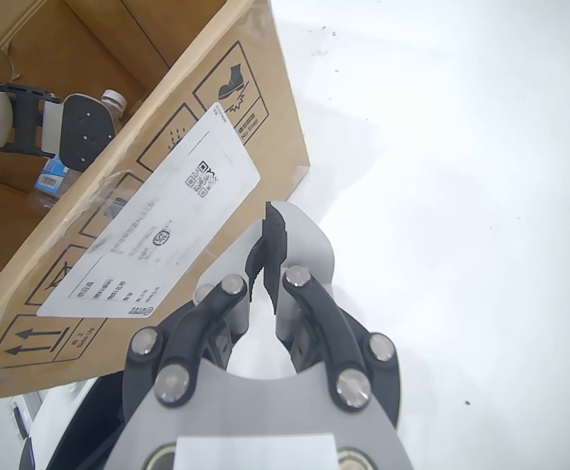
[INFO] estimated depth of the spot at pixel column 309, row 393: 6.0 centimetres
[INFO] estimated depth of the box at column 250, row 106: 12.8 centimetres
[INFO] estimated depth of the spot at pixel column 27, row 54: 19.1 centimetres
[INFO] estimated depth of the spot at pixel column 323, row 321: 7.5 centimetres
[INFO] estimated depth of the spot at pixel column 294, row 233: 9.3 centimetres
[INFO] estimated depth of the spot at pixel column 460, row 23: 24.4 centimetres
